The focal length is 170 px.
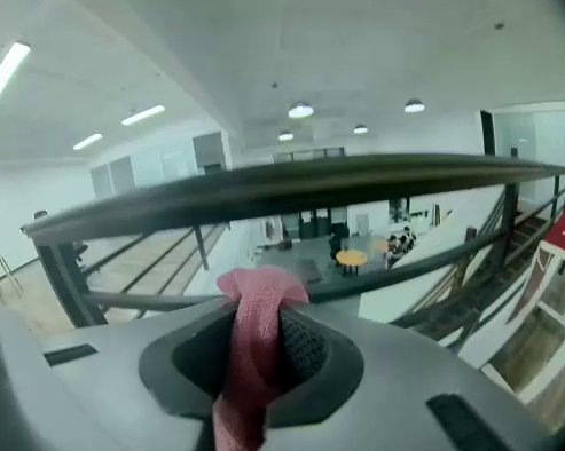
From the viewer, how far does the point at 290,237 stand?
9.989 meters

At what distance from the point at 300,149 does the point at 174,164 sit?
6053mm

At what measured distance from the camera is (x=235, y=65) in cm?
310.8

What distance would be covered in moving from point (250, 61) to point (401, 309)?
6078 millimetres

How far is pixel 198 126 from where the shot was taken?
4.467m

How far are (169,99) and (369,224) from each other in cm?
1115.9

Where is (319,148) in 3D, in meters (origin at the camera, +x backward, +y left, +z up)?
(-8.445, -1.965, 3.955)

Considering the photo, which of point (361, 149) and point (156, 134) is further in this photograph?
point (361, 149)

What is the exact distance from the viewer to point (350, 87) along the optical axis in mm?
4672

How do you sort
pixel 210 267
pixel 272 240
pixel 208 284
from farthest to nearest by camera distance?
pixel 272 240 → pixel 210 267 → pixel 208 284

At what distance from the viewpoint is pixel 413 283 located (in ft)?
8.295

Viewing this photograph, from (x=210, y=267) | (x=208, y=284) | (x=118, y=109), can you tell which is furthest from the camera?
(x=118, y=109)

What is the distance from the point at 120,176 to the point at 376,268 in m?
10.554

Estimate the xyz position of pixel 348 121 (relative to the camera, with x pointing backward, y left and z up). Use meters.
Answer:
(-7.021, -3.156, 4.658)

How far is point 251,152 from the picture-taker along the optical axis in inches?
317.79

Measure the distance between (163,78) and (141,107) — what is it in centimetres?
155.9

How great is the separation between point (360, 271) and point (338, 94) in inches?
262.64

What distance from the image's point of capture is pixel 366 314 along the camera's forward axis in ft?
8.866

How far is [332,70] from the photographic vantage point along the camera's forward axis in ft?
12.144

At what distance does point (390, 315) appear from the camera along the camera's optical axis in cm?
270.2

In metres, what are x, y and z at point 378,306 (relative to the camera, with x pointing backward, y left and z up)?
(-2.647, -1.633, -1.350)

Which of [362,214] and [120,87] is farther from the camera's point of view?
[362,214]

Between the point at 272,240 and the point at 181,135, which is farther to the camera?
the point at 272,240
